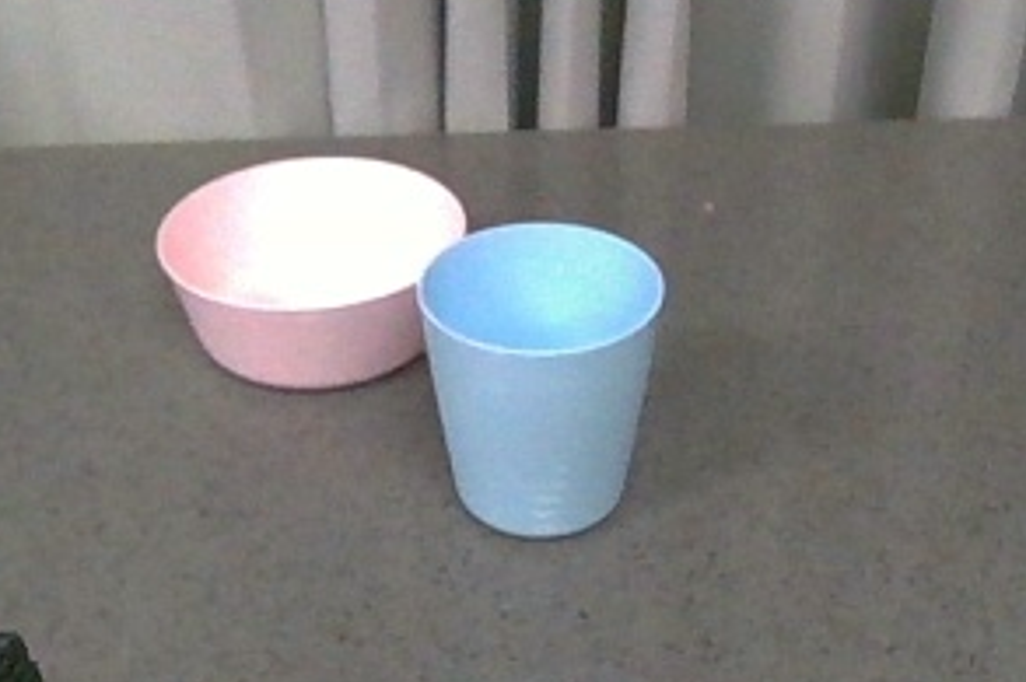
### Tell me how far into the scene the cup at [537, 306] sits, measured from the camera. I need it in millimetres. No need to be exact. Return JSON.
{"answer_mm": 469}

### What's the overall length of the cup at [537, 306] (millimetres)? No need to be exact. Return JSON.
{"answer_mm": 103}

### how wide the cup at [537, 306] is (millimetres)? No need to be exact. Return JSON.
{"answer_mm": 64}

